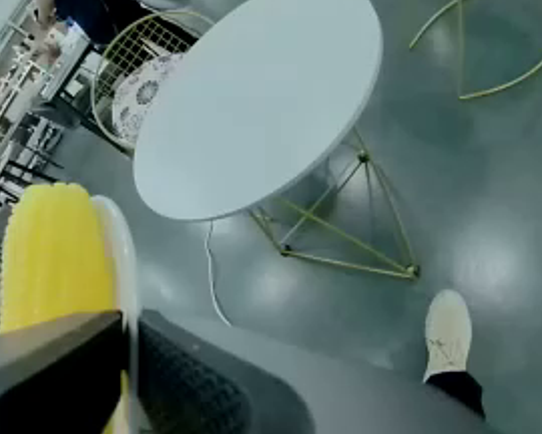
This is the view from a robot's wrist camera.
Q: The spot at [322, 348] or the spot at [225, 304]: which one is farther away from the camera?
A: the spot at [225, 304]
Q: The spot at [81, 101] or the spot at [306, 3]: which one is farther away from the camera?
A: the spot at [81, 101]
Q: The table near [267, 95] or the spot at [370, 330]: which one is farther away from the camera?
A: the spot at [370, 330]
Q: The spot at [161, 127] or the spot at [121, 75]: which one is farther away from the camera?
A: the spot at [121, 75]
Q: dist the spot at [370, 330] to the table near [267, 95] in inches?
A: 26.7 inches
Q: Estimate, in the real 3D scene, the distance from the spot at [121, 75] to the spot at [225, 304]. Use inches.
A: 37.7 inches
Q: Distance of the spot at [322, 348] relative to the spot at [81, 101] in inches?
A: 91.4 inches
